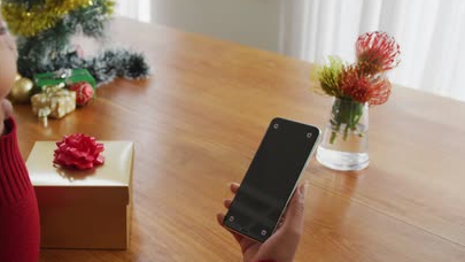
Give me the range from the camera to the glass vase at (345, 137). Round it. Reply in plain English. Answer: The range from the camera to the glass vase at (345, 137) is 1.4 m.
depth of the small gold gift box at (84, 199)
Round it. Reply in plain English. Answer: The camera is separated from the small gold gift box at (84, 199) by 1.2 m.
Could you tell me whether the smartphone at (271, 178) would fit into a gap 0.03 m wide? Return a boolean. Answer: False
